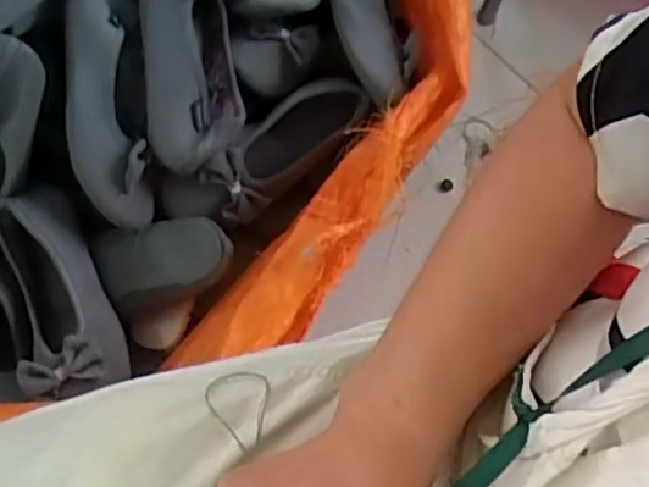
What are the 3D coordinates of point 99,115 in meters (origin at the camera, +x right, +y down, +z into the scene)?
(-0.206, -0.117, 0.662)

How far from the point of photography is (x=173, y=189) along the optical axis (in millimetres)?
703

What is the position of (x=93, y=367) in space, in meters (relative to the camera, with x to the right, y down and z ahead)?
(-0.200, 0.108, 0.625)

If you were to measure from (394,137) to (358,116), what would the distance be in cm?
15.6

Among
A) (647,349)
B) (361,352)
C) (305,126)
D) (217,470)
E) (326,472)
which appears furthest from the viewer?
(305,126)

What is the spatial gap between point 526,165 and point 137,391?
24.7 cm

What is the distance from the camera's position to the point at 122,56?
2.285ft

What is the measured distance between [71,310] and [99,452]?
0.30 metres

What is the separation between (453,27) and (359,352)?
396 millimetres

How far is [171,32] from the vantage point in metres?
0.69

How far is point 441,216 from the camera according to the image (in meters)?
1.01

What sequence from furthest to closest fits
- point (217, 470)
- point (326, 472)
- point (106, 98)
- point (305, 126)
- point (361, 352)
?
point (305, 126)
point (106, 98)
point (361, 352)
point (217, 470)
point (326, 472)

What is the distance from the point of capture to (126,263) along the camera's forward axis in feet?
2.28

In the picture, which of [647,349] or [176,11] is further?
[176,11]

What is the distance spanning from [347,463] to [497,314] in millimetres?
96

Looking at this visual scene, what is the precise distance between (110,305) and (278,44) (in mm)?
315

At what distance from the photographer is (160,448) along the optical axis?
0.38m

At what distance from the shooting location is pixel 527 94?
45.80 inches

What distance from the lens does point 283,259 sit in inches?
24.51

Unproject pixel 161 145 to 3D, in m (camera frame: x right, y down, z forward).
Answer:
(-0.149, -0.089, 0.665)

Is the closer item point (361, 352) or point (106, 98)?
point (361, 352)

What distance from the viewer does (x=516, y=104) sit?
1.14 m

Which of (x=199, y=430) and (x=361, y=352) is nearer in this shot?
(x=199, y=430)
